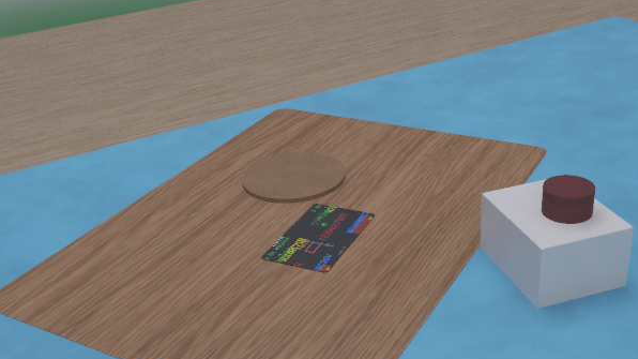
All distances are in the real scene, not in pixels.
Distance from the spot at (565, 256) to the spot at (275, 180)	0.269 m
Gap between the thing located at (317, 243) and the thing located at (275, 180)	0.009 m
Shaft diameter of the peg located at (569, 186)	0.032 m
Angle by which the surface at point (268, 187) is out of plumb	90°
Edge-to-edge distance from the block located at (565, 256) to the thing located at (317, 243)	0.088 m
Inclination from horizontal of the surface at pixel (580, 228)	1°
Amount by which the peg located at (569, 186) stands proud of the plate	0.018 m
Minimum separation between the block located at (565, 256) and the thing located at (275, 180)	0.143 m
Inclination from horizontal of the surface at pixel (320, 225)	0°
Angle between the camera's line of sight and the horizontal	27°
